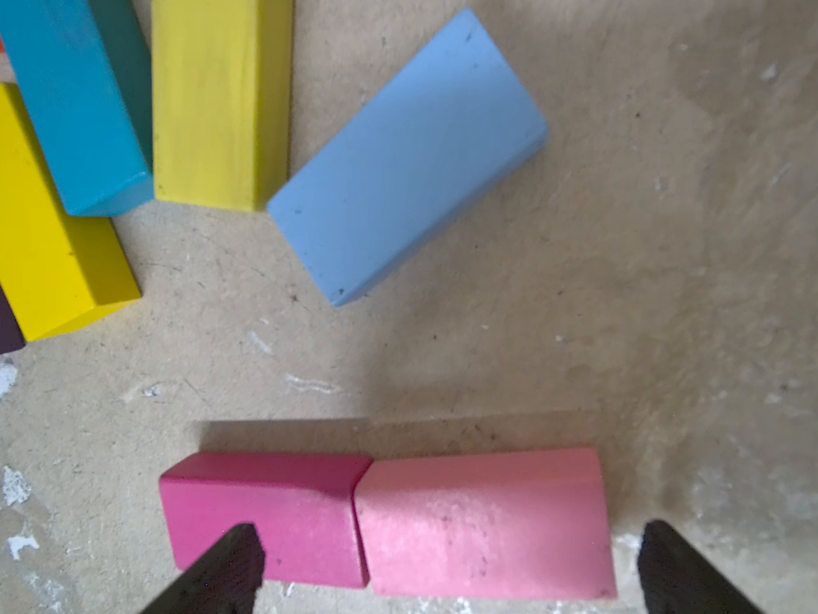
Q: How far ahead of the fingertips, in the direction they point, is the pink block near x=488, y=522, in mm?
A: 6 mm forward.
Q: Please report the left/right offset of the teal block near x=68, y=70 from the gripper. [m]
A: Best guess: 0.095 m to the left.
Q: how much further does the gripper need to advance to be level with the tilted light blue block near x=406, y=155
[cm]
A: 3.3 cm.
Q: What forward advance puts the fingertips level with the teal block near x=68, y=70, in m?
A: 0.056 m in the pointing direction.
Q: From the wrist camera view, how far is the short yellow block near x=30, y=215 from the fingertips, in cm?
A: I'd put it at 13.6 cm.
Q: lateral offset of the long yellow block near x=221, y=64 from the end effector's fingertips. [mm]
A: Just about 53 mm to the left.
